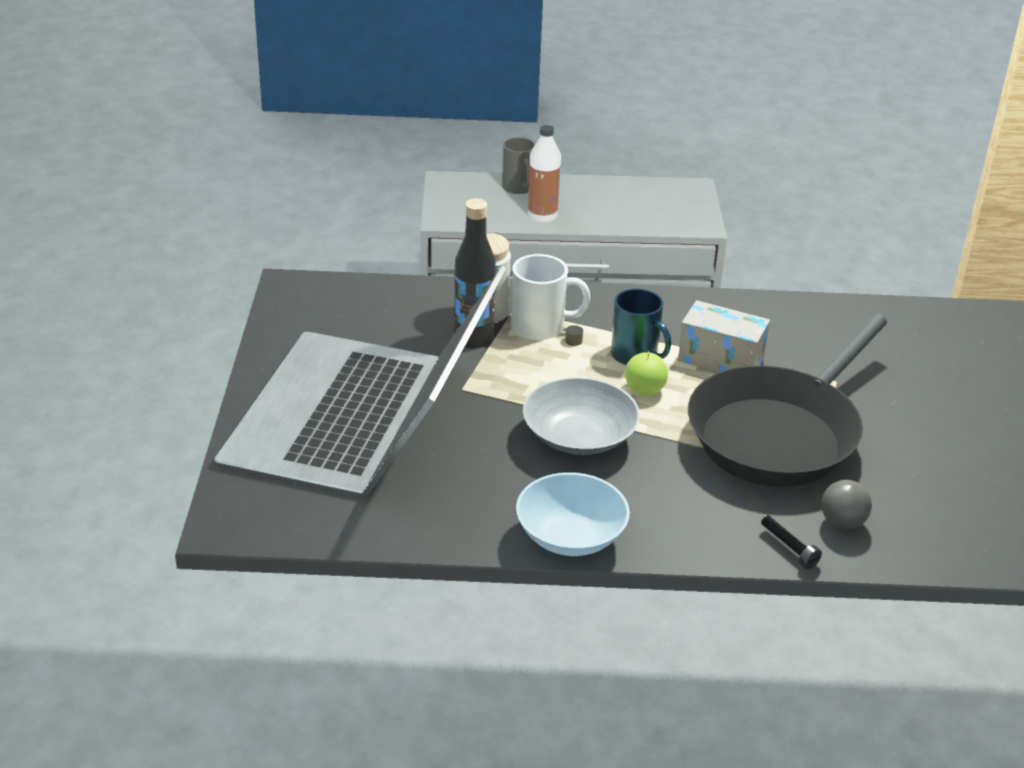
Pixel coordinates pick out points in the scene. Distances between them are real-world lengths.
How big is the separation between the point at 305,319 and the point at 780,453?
2.464 feet

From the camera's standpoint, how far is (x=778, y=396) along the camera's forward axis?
214.9 cm

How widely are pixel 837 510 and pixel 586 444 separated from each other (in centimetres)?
35.6

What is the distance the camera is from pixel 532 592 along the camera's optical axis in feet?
9.919

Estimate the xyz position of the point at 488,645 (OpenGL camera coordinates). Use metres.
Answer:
(-0.046, -0.508, -2.902)

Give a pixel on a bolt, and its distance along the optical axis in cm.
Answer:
(793, 543), 188.7 cm

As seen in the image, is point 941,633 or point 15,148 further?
point 15,148

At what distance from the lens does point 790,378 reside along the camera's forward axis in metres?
2.144

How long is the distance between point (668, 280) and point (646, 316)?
3.819 feet

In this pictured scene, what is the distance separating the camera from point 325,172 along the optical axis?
4404mm

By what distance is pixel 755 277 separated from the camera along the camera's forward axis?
4.012m

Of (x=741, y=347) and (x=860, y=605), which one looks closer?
(x=741, y=347)

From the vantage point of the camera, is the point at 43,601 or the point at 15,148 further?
the point at 15,148

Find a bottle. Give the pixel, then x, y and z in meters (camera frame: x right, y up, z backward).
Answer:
(474, 275), at (-0.054, 0.157, -2.166)

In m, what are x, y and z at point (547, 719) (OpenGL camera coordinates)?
(0.066, -0.619, -2.758)

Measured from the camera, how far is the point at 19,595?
2.971m

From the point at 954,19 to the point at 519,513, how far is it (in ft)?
13.867

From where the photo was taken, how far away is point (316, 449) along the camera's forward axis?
6.623ft

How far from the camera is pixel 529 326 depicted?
7.379 ft
